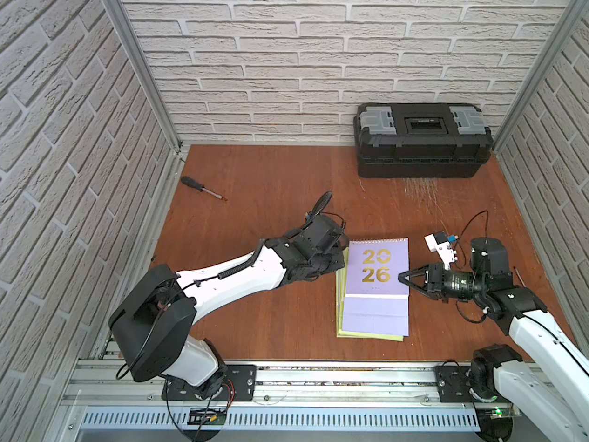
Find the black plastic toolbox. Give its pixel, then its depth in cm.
(393, 140), 101.5 cm
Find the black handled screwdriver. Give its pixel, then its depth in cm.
(186, 180), 111.0 cm
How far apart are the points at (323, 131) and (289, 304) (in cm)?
62.3
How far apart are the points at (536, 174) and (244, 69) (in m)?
0.971
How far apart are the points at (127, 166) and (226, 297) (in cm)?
65.7
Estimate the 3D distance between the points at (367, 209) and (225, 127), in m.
0.589
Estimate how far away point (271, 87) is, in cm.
109.8
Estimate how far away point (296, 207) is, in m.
1.073
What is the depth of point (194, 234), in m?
1.008
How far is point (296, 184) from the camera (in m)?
1.121
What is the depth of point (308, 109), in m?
1.167
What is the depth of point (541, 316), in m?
0.560
